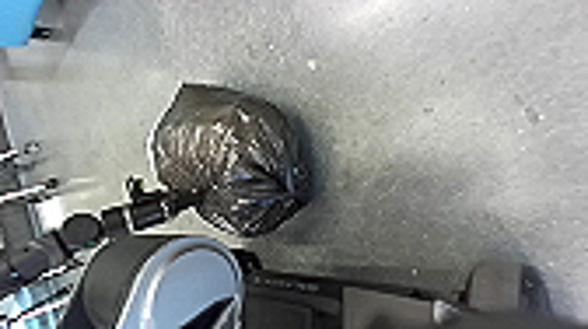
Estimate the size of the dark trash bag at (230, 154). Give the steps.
Real size ~ 29.0 cm
Endpoints: (177, 106), (294, 211)
Apparent size = sqrt((294 - 177)**2 + (211 - 106)**2) = 157 px
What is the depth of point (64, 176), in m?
1.750
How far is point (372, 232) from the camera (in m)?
0.579
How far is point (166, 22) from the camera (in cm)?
87.4
